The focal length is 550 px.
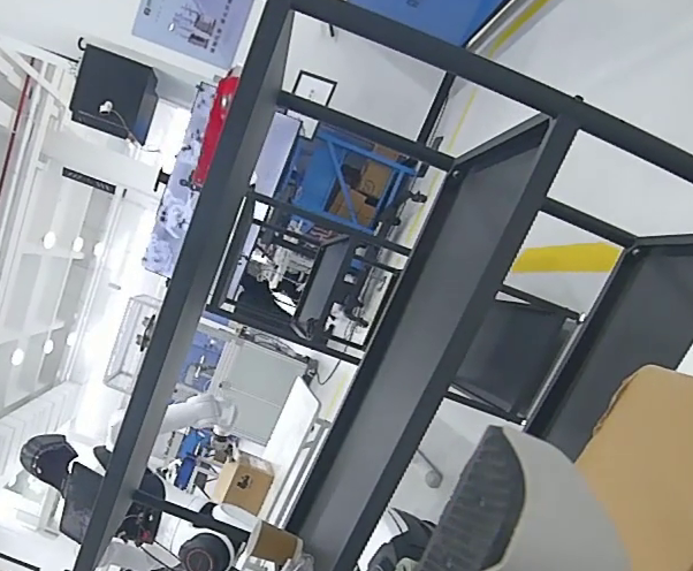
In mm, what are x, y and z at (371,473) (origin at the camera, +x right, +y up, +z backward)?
(36, -254, -742)

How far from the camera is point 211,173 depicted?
64.5 cm

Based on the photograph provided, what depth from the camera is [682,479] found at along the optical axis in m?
0.273

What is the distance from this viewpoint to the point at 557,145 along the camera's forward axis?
664mm

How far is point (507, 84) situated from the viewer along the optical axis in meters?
0.623

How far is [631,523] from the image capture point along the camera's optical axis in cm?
27.8

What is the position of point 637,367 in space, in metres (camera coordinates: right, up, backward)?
(0.441, -0.133, -0.945)

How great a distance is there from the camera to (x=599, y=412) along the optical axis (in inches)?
37.98

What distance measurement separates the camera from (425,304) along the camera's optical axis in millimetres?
857

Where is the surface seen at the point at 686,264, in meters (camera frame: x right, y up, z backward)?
(0.505, 0.024, -0.964)

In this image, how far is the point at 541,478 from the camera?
0.288 ft

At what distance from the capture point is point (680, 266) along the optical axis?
97.5cm
